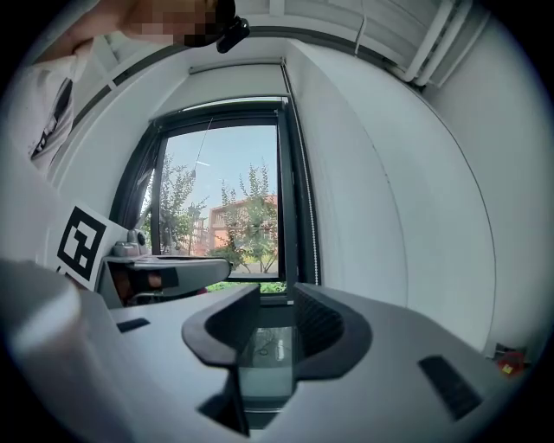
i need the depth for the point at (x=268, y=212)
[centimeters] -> 57.6 cm
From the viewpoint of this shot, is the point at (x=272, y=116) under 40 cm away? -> Nope
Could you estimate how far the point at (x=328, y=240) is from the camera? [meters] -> 0.265 m
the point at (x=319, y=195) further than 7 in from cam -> Yep
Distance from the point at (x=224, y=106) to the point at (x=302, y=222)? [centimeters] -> 63.0 cm
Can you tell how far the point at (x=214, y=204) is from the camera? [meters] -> 0.564 m
